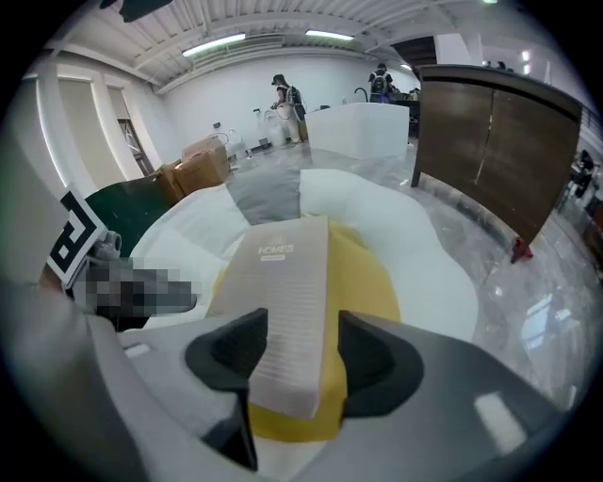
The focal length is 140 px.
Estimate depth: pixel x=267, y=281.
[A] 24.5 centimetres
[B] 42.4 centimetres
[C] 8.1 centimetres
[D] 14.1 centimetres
D
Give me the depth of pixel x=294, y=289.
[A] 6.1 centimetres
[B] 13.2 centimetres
B
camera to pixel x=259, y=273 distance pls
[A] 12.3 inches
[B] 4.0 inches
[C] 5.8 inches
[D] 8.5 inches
C
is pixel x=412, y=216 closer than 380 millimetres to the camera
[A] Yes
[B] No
A
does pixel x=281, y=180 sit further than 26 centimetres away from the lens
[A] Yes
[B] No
A
